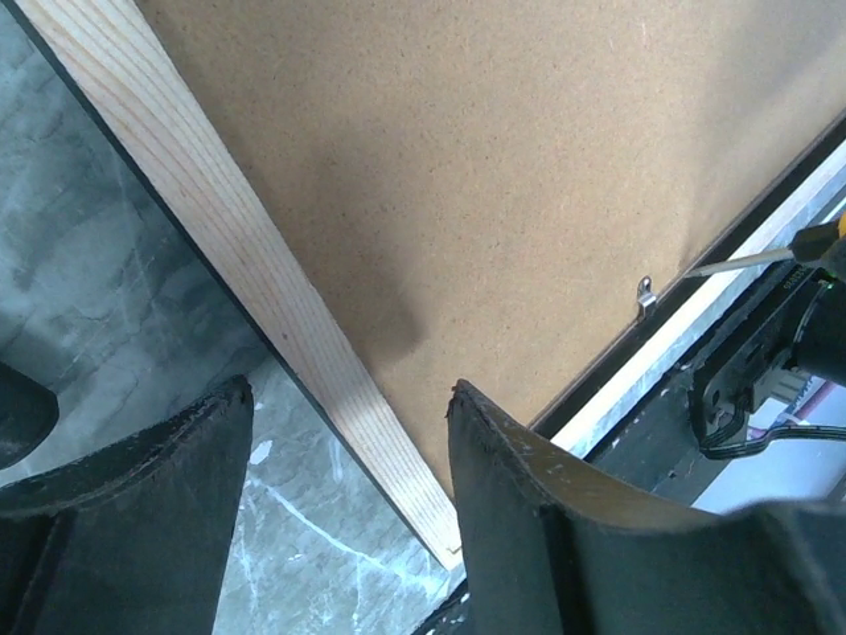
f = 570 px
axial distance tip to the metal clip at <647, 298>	6.9cm
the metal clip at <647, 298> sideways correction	Right by 11.4cm
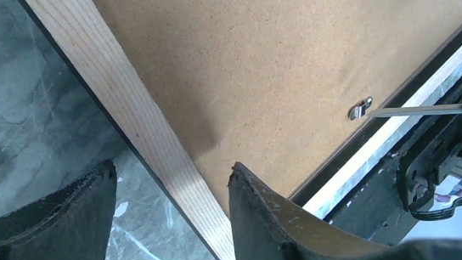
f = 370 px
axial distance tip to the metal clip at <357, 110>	6.1cm
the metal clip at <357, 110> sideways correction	Right by 10.6cm
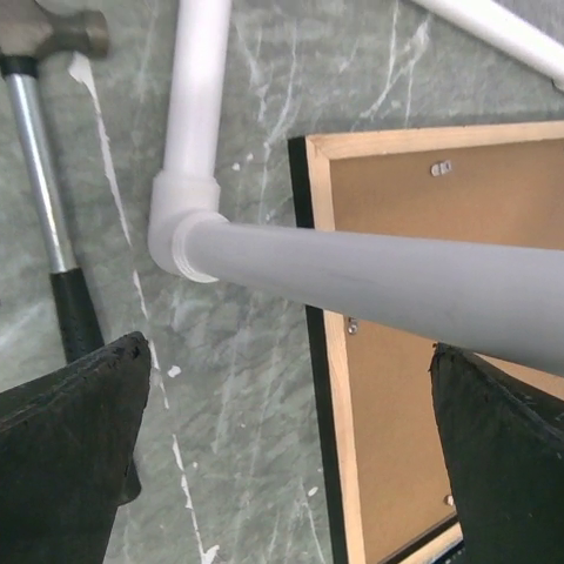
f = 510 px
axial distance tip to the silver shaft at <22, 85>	12.1cm
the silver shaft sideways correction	Left by 11.9cm
